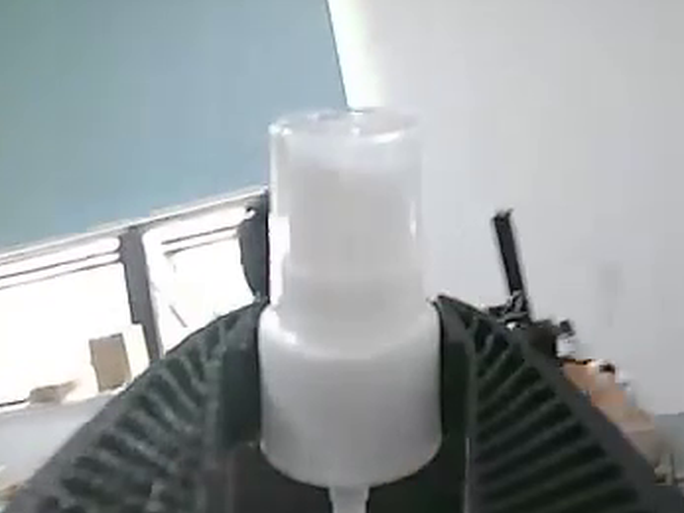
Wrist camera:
Input: How far off is point (x=89, y=188) from whoever took this picture (centimeters)? Digits only.
Output: 253
Input: Tell me which of point (x=113, y=468) and point (x=142, y=168) is more distant from the lens.
Output: point (x=142, y=168)
Input: Taking point (x=373, y=304) as the reference, how far behind it is point (x=184, y=186) in depth (centimeters)? Digits only.
Output: 228
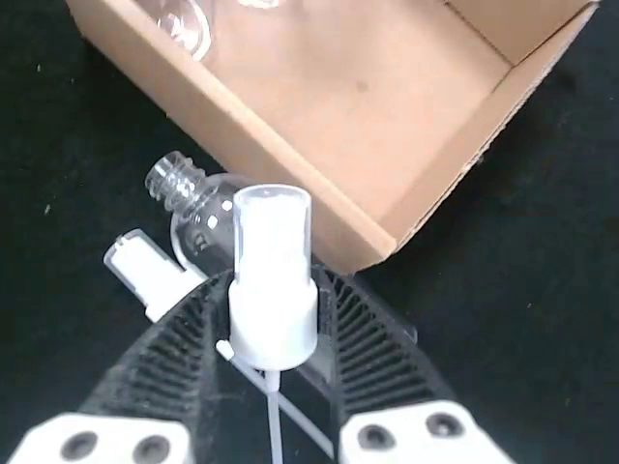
Input: How far off is point (x=429, y=234) from whoever took this picture (centimeters)? Digits only.
Output: 20
Input: Tell me which of point (x=609, y=192) and point (x=261, y=156) is more distant from the lens.
Output: point (x=609, y=192)
Input: Taking point (x=230, y=286) as the reference, how far behind it is point (x=404, y=181) in depth (centimeters)? Digits only.
Output: 8
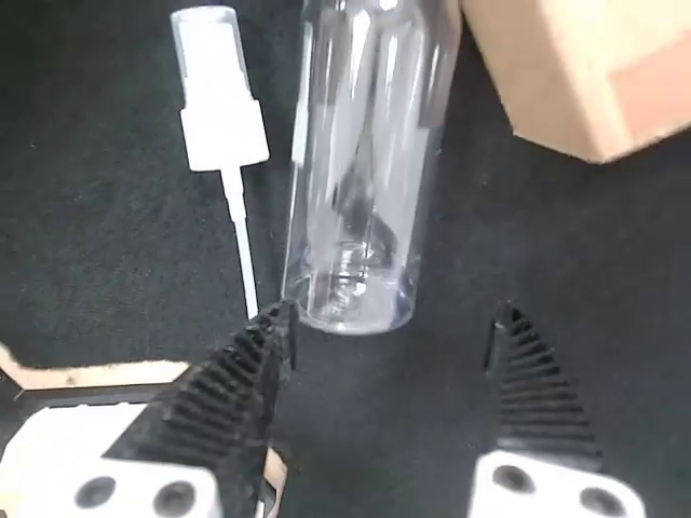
Input: How far off is point (x=486, y=177) from whoever took this picture (centimeters)? Digits only.
Output: 16
Input: Tell me which of point (x=628, y=295) and point (x=167, y=107) is more distant from the lens.
Output: point (x=628, y=295)
Input: Taking point (x=396, y=307) as the reference, how far behind it is point (x=286, y=498) in depth (centimeters)? Digits only.
Output: 7
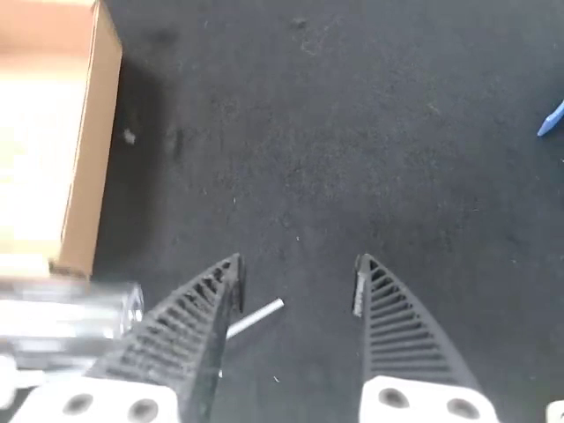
Input: How far off is point (x=129, y=185) from whoever took this picture (centimeters)? Digits only.
Output: 24
Input: Tell me which of point (x=427, y=76) and point (x=85, y=335) is more distant from the lens.
Output: point (x=427, y=76)
Input: Taking point (x=54, y=409) as the reference, how far behind it is point (x=32, y=20) in depth (centimeters)? Digits only.
Output: 16
